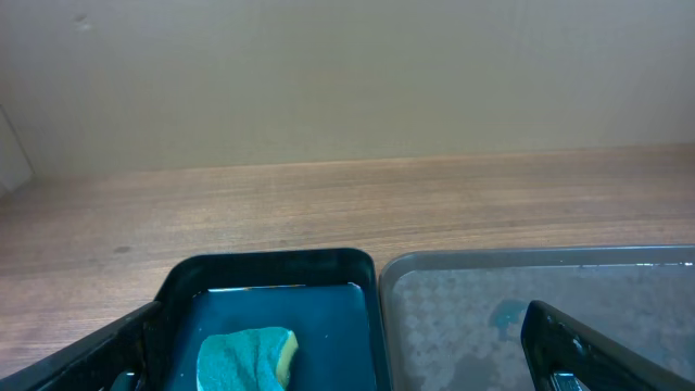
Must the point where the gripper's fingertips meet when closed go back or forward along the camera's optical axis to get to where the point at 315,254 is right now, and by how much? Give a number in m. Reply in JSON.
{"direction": "forward", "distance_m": 0.239}

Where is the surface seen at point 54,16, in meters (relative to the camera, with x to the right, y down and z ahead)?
(-0.406, -0.249, 0.484)

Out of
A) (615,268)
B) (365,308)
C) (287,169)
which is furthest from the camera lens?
(287,169)

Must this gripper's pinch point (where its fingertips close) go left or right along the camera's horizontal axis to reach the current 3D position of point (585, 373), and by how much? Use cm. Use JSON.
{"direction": "right", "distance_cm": 5.0}

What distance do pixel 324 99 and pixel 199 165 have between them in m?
0.247

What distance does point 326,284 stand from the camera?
34.9 centimetres

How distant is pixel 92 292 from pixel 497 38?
61.9 cm

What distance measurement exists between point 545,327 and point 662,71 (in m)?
0.714

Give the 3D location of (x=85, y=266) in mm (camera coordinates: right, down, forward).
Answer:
(-294, 78, 390)

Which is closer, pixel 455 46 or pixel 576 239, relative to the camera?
pixel 576 239

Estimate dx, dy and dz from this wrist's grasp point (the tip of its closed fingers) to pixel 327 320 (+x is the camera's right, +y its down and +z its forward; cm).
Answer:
(-1.7, 7.6, 21.6)

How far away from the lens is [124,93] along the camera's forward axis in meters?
0.543

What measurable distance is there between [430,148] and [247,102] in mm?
318

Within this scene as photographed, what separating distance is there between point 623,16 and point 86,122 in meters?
0.851

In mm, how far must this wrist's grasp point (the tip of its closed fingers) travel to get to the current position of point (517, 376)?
231

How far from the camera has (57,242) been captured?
0.431 m

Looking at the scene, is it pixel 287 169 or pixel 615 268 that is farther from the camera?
pixel 287 169

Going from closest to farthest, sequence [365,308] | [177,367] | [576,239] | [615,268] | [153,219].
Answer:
1. [177,367]
2. [365,308]
3. [615,268]
4. [576,239]
5. [153,219]

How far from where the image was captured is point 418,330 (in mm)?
299

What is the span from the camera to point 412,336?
0.294 meters

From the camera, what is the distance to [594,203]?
471 mm

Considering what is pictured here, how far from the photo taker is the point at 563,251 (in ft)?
1.186

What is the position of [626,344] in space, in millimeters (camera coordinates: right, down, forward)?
(223, 119, 279)

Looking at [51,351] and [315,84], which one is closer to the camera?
[51,351]

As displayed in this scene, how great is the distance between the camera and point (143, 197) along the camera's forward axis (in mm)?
528

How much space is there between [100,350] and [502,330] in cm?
30.1

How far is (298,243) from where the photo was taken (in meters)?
0.416
